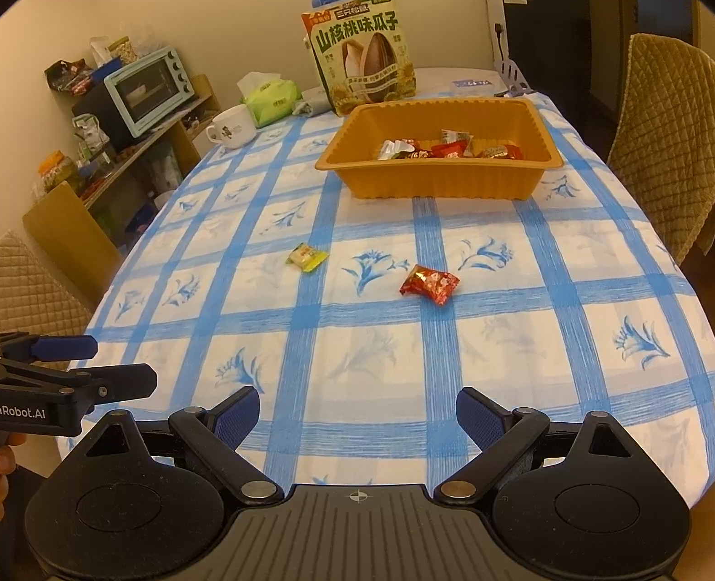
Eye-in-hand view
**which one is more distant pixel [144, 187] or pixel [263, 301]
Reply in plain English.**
Pixel [144, 187] is deeper.

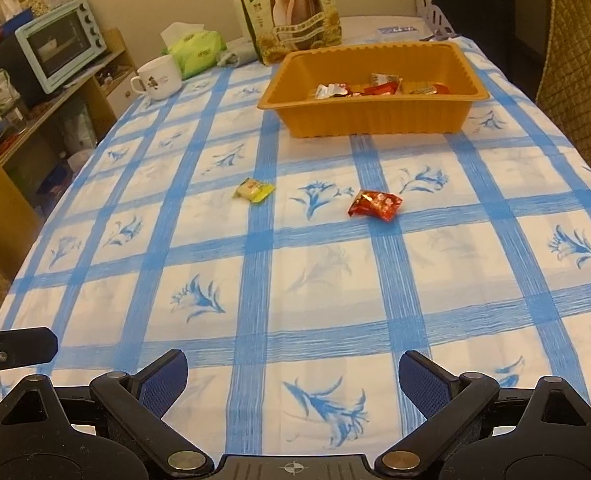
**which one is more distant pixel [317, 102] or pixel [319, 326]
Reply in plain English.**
Pixel [317, 102] is deeper.

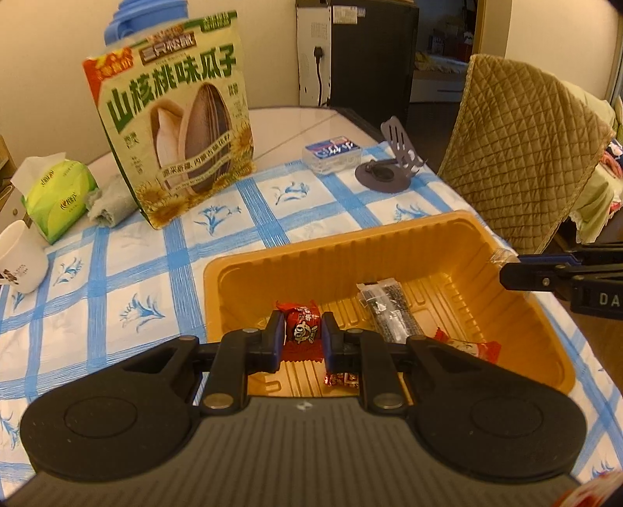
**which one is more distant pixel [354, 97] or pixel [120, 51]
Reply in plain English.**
Pixel [354, 97] is deeper.

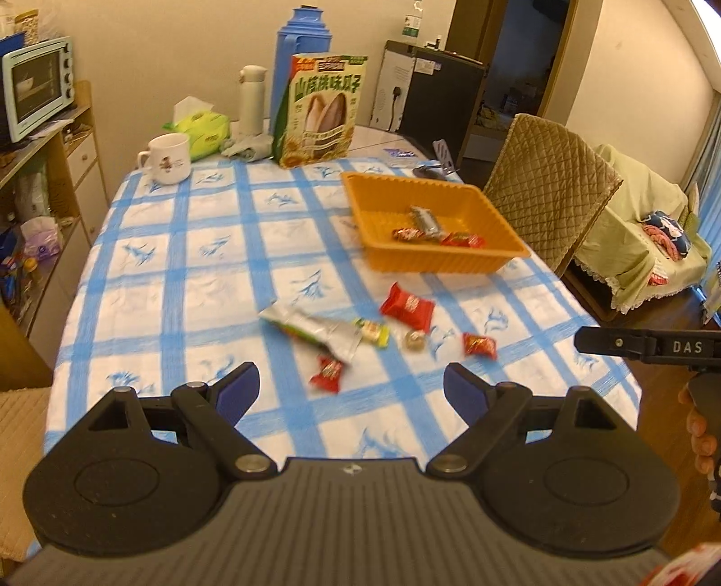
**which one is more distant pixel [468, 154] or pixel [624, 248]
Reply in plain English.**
Pixel [468, 154] is deeper.

